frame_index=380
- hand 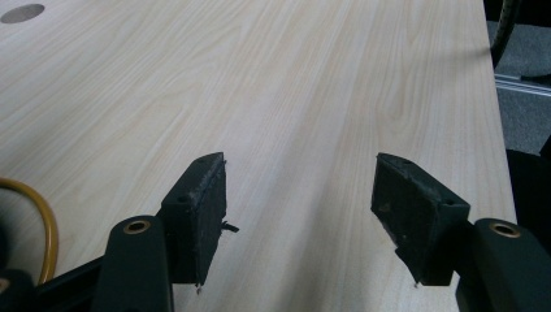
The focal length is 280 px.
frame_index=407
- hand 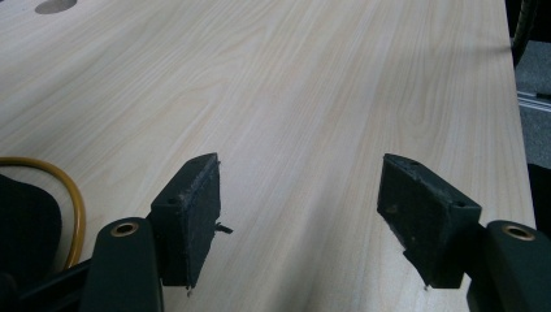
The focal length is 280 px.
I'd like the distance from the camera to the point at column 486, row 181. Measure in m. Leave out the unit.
0.179
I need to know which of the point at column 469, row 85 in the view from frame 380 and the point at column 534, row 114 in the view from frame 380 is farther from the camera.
point at column 534, row 114 in the view from frame 380
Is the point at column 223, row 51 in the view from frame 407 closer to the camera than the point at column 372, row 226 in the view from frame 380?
no
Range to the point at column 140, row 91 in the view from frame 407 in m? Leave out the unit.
0.246
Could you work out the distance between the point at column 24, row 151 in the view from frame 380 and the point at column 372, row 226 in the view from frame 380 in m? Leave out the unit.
0.251
